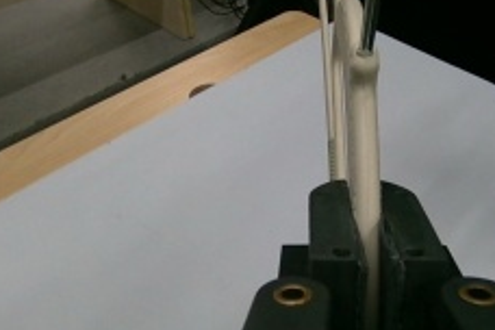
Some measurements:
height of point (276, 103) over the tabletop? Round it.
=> 0 cm
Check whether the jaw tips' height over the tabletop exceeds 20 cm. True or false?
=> true
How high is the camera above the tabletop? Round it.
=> 34 cm
